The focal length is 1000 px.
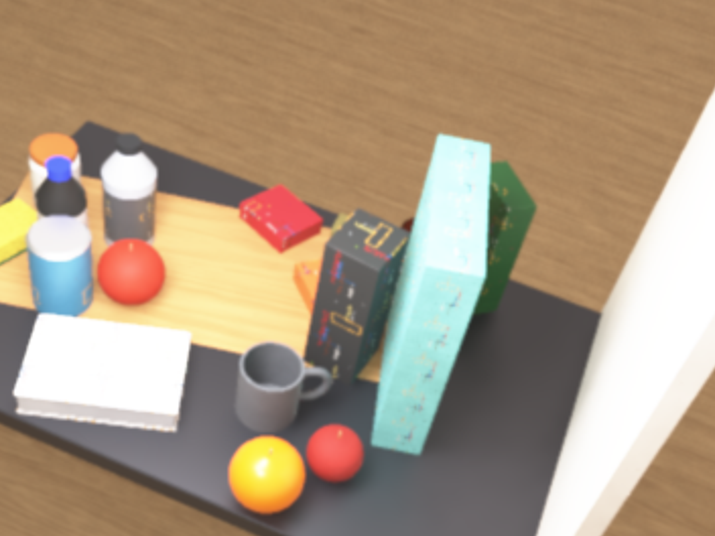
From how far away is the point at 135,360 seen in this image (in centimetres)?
113.8

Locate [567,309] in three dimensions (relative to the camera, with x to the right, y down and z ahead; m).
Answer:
(0.284, 0.057, 1.366)

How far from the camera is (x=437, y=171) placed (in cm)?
105.0

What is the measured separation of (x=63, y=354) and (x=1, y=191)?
1611mm

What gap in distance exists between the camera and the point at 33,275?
1.162 meters

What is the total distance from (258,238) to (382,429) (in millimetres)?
366

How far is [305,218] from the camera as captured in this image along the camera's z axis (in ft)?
4.494

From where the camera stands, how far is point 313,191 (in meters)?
2.799

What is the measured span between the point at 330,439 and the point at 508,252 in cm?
35.1

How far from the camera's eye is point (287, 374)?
1.161 m

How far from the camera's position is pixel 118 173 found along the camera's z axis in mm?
1224

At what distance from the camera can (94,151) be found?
4.723 ft

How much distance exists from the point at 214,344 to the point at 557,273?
1.667 metres

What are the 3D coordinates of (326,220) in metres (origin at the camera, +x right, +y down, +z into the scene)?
(-0.045, -0.067, 1.415)
